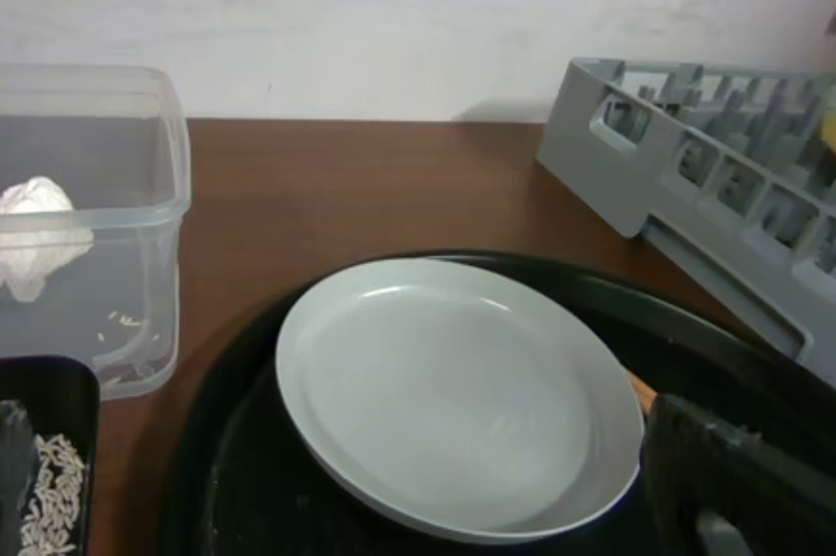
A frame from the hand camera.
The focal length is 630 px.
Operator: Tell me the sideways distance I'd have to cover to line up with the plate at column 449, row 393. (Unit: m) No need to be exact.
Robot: 0.06 m to the right
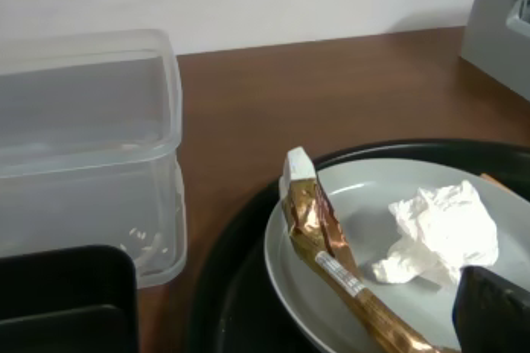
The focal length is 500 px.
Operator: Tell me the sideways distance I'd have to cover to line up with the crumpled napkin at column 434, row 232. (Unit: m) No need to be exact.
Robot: 0.13 m to the right
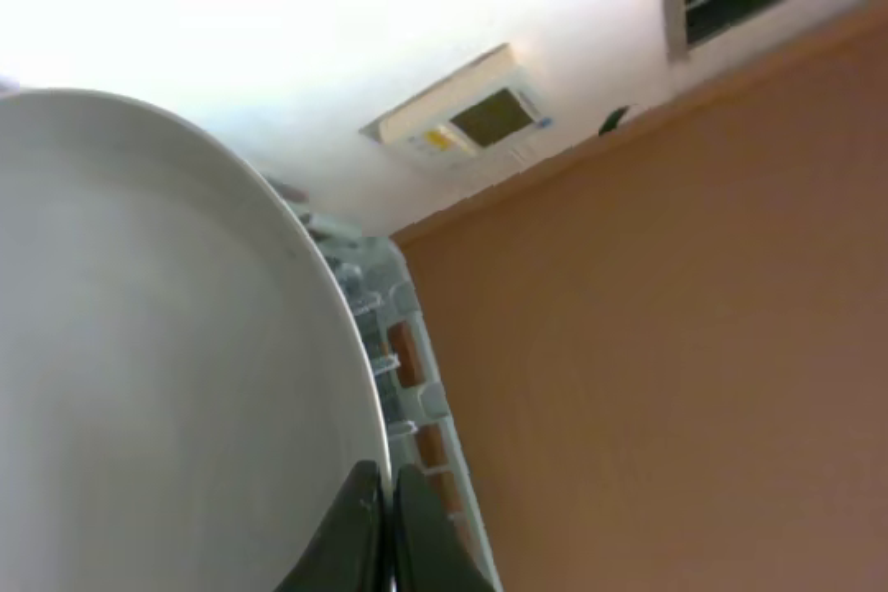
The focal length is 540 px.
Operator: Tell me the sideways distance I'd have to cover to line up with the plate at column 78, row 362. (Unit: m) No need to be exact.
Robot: 0.08 m to the left
